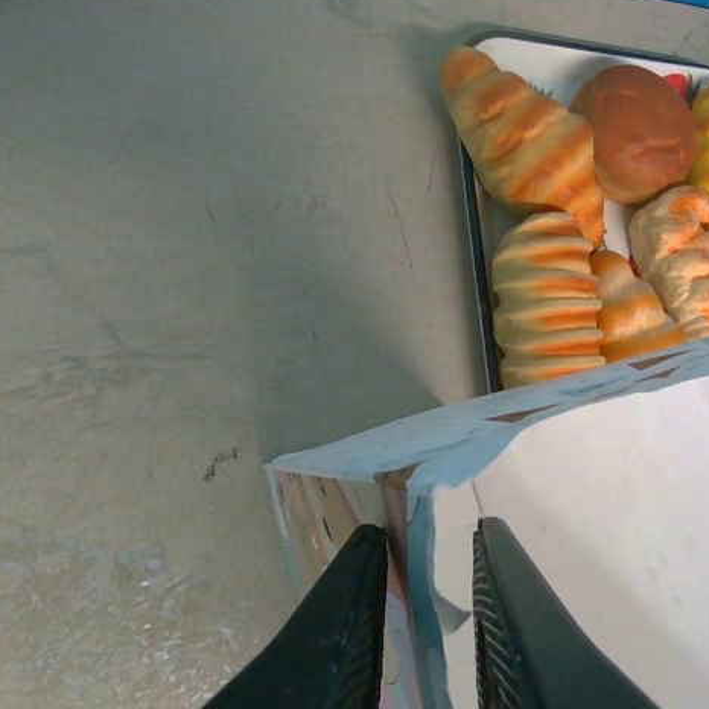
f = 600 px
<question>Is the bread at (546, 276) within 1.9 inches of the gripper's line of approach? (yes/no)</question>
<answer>no</answer>
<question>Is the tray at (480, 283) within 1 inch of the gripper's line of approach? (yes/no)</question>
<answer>no</answer>
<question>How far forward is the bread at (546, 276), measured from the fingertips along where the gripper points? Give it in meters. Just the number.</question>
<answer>0.245</answer>
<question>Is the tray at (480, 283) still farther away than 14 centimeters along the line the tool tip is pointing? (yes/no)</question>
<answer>yes</answer>
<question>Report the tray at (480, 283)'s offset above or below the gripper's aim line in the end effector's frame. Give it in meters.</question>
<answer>down by 0.058</answer>
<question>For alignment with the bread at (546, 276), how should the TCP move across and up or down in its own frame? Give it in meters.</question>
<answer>right by 0.065, then down by 0.044</answer>
